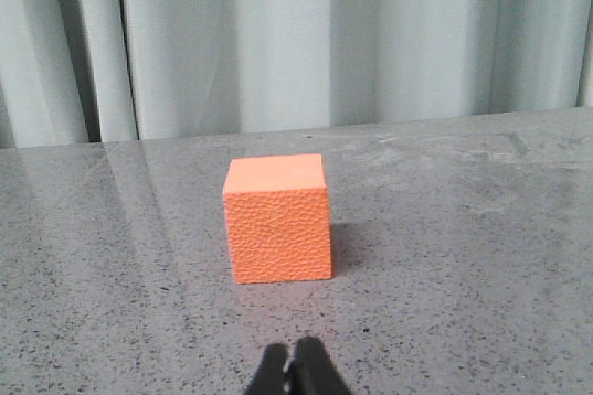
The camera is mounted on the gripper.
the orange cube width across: 2 in
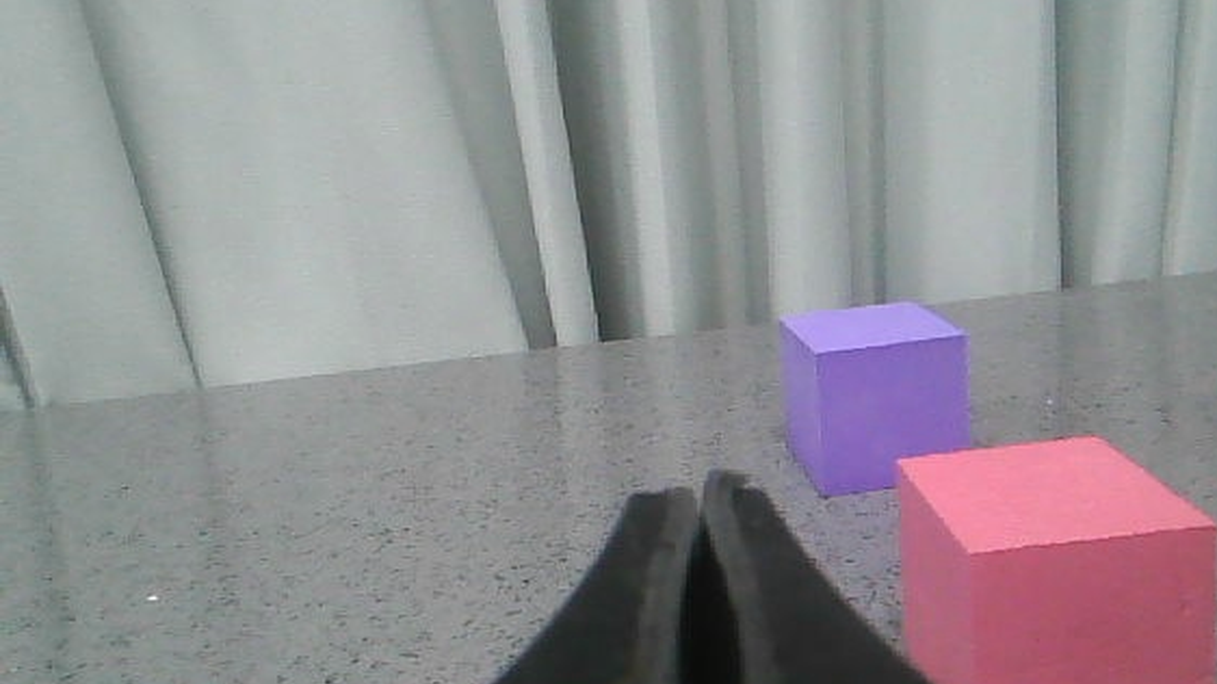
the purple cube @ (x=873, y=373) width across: 3 in
